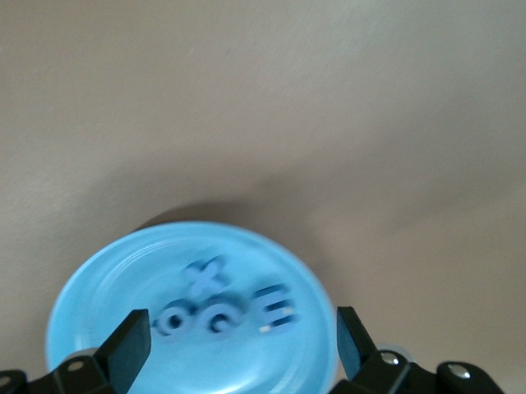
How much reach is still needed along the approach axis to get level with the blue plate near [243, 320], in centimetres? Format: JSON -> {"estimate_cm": 6.8}
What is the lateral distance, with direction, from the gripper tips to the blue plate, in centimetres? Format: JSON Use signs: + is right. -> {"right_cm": -0.4}
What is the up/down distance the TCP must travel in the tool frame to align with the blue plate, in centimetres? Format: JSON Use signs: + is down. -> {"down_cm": 3.9}
